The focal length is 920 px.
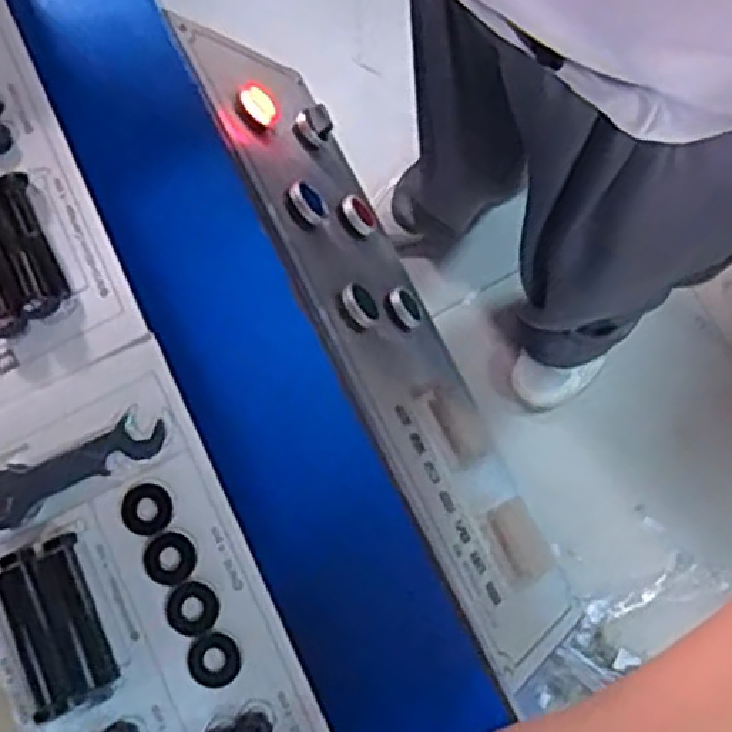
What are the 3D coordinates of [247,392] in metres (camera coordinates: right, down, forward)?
(-0.064, 0.014, 0.502)

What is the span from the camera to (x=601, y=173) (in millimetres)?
575

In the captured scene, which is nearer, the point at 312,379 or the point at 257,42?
the point at 312,379

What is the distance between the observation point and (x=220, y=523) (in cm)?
43.9

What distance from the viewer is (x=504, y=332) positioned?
1.39 meters

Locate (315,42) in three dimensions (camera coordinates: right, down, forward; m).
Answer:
(-0.085, -0.543, 1.544)

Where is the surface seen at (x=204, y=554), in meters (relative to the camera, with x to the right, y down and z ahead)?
(-0.075, 0.088, 0.436)

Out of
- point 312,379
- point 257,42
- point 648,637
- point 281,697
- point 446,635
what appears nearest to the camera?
point 281,697

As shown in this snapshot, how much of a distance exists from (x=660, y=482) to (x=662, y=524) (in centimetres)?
6.3

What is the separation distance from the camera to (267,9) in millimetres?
1565

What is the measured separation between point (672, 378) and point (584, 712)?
1096 millimetres

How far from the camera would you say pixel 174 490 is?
0.44 meters

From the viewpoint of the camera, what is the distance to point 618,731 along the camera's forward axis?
349mm

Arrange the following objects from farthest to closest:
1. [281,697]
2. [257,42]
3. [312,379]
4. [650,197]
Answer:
1. [257,42]
2. [650,197]
3. [312,379]
4. [281,697]

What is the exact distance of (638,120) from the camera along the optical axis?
0.48 metres

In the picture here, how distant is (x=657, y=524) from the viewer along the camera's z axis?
1.36 meters

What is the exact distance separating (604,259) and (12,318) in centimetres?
46.0

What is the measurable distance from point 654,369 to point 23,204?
1.10m

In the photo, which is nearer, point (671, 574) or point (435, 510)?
point (435, 510)

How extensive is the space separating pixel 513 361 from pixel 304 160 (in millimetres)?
821

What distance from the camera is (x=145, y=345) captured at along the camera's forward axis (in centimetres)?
45.4

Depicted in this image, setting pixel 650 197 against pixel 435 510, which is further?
pixel 650 197

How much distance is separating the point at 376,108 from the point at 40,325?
45.05 inches
